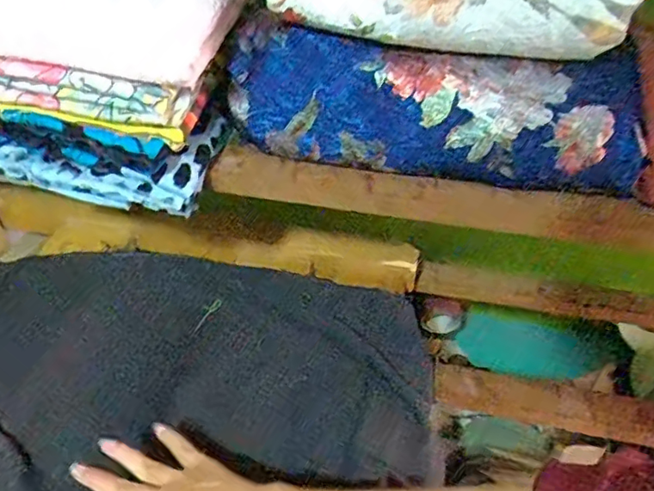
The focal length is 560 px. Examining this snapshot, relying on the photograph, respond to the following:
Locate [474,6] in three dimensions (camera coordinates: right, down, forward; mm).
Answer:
(89, -145, 344)

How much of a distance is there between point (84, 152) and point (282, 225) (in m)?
0.28

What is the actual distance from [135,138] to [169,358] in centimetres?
26.5

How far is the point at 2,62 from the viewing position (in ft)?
1.20

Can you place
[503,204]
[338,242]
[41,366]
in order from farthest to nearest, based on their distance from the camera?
[338,242], [41,366], [503,204]

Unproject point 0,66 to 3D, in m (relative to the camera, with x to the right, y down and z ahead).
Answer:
(-0.215, -0.118, 0.365)

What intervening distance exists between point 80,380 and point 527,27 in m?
0.49

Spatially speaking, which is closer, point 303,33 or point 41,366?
point 303,33

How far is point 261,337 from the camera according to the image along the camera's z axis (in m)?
0.57

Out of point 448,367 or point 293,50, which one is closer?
point 293,50

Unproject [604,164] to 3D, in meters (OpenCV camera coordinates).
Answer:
(0.185, -0.054, 0.380)

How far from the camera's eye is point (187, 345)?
0.57 meters

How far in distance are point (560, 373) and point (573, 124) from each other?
60.9 cm

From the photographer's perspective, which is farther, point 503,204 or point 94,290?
point 94,290

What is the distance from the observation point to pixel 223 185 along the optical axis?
43.8 cm

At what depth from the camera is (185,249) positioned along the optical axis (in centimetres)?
68.4

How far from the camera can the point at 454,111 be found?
1.250ft

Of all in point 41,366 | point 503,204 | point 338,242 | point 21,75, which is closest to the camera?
point 21,75

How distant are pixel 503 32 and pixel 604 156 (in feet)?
0.34

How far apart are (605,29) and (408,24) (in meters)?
0.12

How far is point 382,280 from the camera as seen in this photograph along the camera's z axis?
26.46 inches

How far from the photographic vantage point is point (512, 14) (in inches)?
13.71

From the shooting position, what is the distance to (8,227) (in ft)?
2.38
